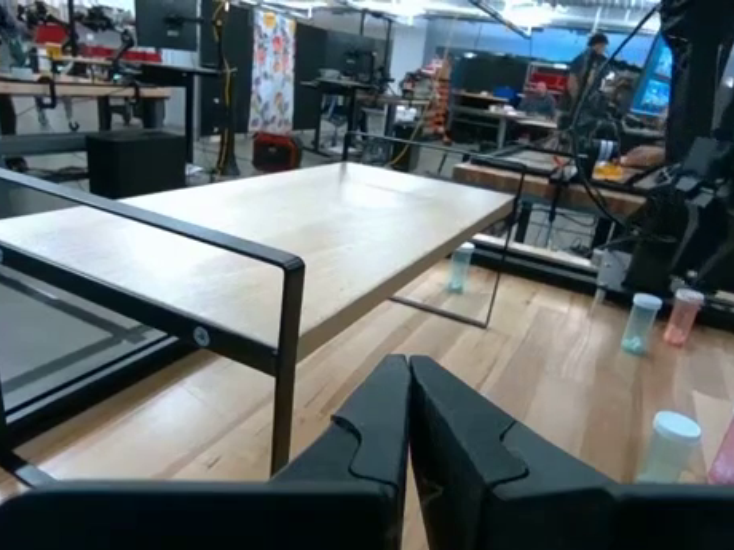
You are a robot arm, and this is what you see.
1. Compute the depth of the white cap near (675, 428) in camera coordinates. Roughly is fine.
31 cm.
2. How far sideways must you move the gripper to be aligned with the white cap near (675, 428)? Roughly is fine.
From here, 18 cm right.
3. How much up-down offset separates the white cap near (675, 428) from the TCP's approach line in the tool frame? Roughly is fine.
13 cm down relative to the gripper axis.
